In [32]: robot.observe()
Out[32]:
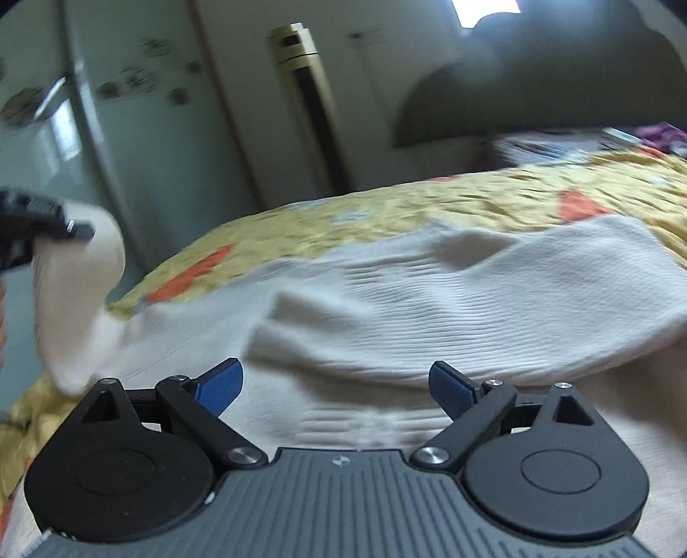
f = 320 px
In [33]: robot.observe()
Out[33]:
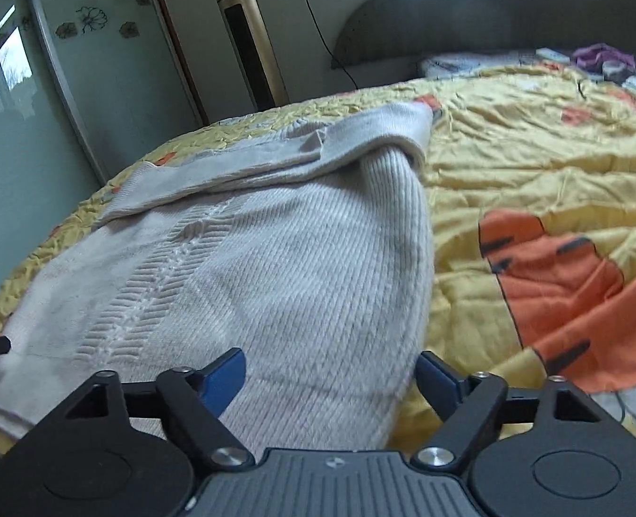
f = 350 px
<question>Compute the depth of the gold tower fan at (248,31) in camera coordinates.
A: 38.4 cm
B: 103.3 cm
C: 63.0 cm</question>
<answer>B</answer>
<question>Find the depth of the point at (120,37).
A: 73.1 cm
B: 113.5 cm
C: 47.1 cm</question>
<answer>B</answer>
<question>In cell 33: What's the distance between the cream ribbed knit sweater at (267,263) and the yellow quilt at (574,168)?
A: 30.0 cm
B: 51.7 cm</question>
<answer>A</answer>
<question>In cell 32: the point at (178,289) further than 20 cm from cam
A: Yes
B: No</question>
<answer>A</answer>
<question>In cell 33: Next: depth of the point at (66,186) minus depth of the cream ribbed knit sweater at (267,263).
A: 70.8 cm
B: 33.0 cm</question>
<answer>A</answer>
